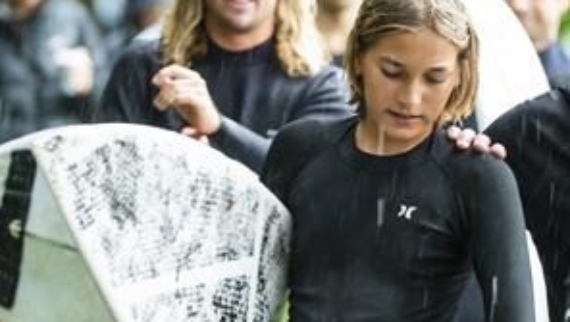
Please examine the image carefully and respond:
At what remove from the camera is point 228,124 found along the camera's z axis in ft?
29.6

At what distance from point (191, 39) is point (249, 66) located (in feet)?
0.54

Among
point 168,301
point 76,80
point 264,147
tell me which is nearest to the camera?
point 168,301

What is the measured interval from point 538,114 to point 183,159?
3.63ft

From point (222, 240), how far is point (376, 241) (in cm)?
33

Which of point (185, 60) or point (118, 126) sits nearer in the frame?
point (118, 126)

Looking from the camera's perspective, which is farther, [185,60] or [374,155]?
[185,60]

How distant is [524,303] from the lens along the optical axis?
24.1 ft

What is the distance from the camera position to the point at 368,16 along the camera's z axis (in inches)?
308

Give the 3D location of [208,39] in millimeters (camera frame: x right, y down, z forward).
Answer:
(-193, -308, 9749)

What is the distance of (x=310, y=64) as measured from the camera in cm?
966

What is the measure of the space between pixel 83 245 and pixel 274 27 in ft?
7.86

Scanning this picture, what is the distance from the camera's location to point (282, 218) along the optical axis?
779cm

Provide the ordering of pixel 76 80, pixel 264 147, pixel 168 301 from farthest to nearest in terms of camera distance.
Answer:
pixel 76 80, pixel 264 147, pixel 168 301

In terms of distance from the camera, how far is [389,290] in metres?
7.53

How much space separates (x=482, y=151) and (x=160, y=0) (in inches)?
385

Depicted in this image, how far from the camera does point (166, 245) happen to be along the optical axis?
25.0ft

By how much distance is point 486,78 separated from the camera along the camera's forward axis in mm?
9767

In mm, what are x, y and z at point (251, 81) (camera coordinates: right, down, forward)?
(-85, -198, 9657)

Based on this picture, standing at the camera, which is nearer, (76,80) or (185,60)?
(185,60)

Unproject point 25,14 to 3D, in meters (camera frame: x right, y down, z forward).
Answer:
(-1.17, -0.66, 17.36)

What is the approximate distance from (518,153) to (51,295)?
1407mm

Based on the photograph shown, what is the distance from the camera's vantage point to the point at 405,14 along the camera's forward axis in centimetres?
769
